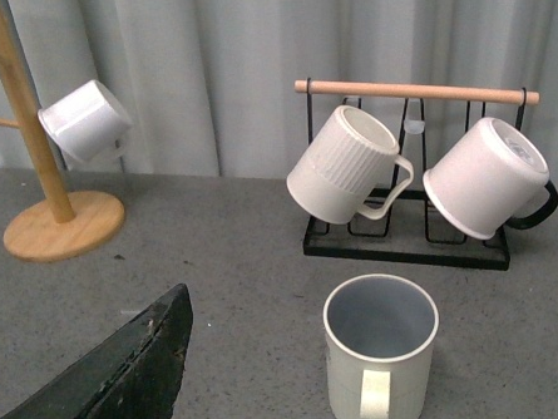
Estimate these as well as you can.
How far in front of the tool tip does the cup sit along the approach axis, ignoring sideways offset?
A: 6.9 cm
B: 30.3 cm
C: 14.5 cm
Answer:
C
